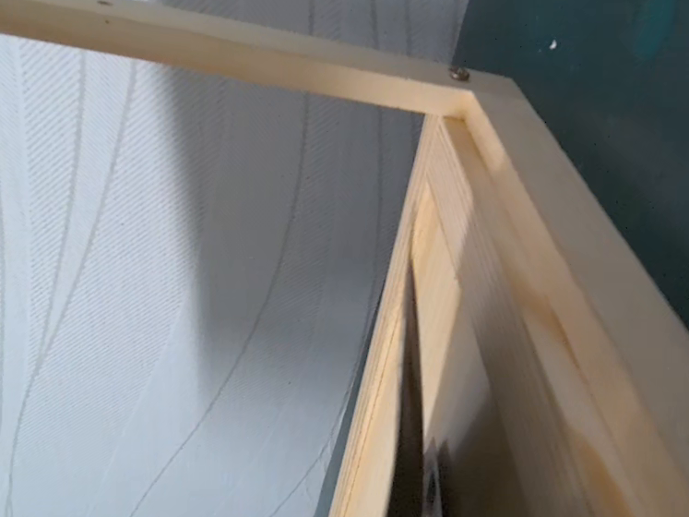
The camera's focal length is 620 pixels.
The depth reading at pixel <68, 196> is thirty-five centimetres.
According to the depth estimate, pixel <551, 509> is nine centimetres from the camera.
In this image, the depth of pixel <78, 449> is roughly fifty centimetres.
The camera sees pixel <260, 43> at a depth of seventeen centimetres.
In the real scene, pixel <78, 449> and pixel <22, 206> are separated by twenty-three centimetres, point to point.
